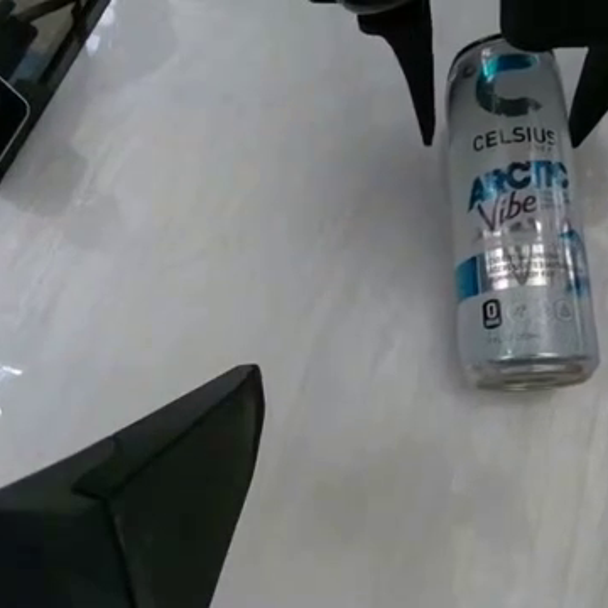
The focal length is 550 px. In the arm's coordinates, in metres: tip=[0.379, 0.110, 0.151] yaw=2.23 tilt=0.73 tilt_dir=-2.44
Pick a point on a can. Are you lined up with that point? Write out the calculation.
Can: at (519, 254)
Spot straight below the gripper: (425, 464)
Offset right in the image ≈ 0.038 m
Offset up in the image ≈ 0.075 m
Image right, in the arm's axes = (cos(yaw), sin(yaw)) = (cos(2.23), sin(2.23)) = (-0.612, 0.790)
Image up, in the arm's axes = (-sin(yaw), cos(yaw)) = (-0.790, -0.612)
Move = offset right * image right + offset up * image up = 0.038 * (-0.612, 0.790) + 0.075 * (-0.790, -0.612) = (-0.083, -0.016) m
Target = tip + move = (0.379, 0.110) + (-0.083, -0.016) = (0.296, 0.094) m
Distance to move = sqrt((-0.083)^2 + (-0.016)^2) = 0.085 m
Lined up (within 0.02 m)? 0.085 >= 0.02, so no
